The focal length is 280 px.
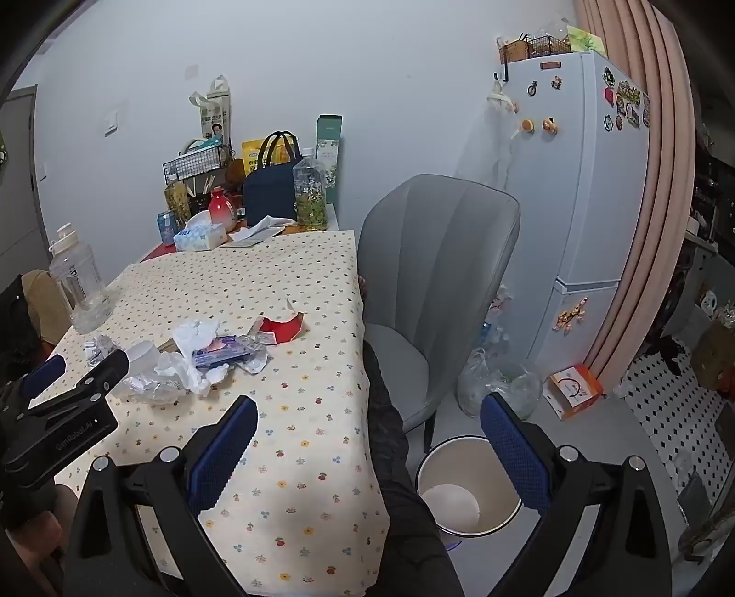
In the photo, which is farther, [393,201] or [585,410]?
[585,410]

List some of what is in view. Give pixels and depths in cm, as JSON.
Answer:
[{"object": "white trash bin", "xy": [469, 487], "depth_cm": 64.7}, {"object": "fridge", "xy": [584, 206], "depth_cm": 65.2}, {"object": "orange box", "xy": [574, 390], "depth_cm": 99.6}, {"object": "grey chair", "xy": [437, 275], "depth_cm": 69.5}]

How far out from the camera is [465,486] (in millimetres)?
656

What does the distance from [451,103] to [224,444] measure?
4.251ft

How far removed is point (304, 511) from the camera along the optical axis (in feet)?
0.62

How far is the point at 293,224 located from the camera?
789 mm

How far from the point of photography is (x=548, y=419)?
3.314 feet

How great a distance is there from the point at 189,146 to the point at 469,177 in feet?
3.87

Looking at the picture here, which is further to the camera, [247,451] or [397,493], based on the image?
[397,493]

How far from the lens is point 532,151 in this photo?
0.80 m

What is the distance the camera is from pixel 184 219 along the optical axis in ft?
2.67

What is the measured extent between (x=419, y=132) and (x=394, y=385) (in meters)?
0.98

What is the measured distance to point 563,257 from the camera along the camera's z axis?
0.80 m

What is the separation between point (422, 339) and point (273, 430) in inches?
22.60

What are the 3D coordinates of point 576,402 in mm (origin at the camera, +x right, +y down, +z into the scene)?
(922, 385, 946)

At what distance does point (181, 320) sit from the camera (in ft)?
1.34

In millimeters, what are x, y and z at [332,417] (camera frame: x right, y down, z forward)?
(-35, 104, 272)

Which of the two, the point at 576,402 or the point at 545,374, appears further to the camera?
the point at 545,374
